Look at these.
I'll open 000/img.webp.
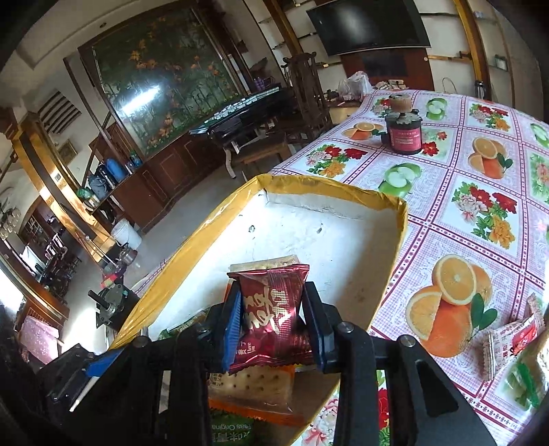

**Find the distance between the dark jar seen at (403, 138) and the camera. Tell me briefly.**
Its depth is about 9.6 inches.

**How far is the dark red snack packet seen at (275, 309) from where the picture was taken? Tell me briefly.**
Around 3.8 inches.

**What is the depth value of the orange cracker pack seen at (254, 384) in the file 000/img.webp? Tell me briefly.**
4.0 inches.

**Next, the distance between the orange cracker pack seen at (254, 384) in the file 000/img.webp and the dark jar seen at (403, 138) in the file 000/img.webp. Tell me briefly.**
About 13.3 inches, straight-line.

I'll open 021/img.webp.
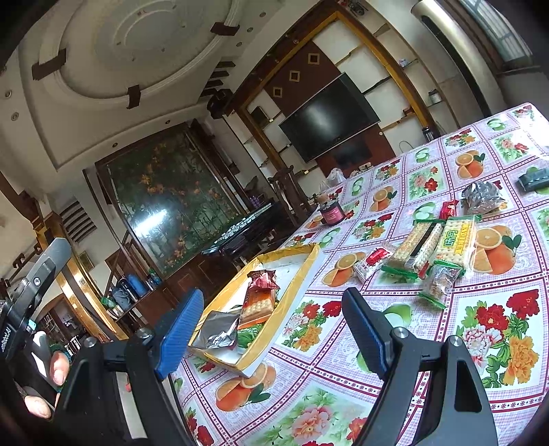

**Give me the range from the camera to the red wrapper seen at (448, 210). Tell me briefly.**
About 9.2 inches.

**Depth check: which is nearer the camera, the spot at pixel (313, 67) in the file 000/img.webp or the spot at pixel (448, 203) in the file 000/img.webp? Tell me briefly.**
Looks like the spot at pixel (448, 203) in the file 000/img.webp.

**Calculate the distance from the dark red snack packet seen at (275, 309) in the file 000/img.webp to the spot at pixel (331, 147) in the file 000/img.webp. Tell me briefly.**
It's about 12.9 inches.

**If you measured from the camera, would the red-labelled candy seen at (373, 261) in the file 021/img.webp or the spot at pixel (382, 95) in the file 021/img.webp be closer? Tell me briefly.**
The red-labelled candy seen at (373, 261) in the file 021/img.webp is nearer the lens.

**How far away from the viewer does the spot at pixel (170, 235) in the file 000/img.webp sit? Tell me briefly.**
81.0 inches from the camera.

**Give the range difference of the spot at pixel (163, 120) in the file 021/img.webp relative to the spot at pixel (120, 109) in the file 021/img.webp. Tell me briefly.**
37.7 inches more distance.

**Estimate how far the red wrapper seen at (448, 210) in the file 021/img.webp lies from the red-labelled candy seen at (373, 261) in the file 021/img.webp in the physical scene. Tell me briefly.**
About 5.8 inches.

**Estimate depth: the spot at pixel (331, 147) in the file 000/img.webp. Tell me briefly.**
Somewhere near 13.6 inches.

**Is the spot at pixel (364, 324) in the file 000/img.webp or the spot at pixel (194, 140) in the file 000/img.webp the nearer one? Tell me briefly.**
The spot at pixel (364, 324) in the file 000/img.webp is closer.

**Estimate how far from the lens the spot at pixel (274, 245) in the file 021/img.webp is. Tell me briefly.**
Around 74.6 inches.

